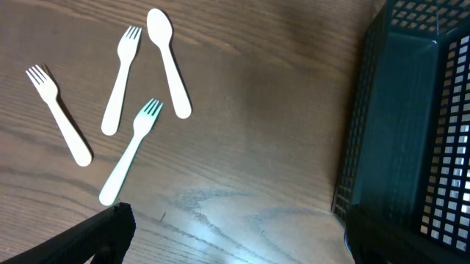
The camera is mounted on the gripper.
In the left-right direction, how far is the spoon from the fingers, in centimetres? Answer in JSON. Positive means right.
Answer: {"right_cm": -11.0}
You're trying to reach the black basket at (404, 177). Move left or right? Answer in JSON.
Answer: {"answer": "right"}
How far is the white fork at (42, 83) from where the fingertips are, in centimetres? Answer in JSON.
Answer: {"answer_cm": 38.5}
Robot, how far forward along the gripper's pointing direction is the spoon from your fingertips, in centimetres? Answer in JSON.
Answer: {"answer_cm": 29.9}
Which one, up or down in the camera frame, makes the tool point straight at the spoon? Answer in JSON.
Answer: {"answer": "up"}
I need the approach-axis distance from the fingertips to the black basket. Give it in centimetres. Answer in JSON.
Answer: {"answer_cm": 18.0}
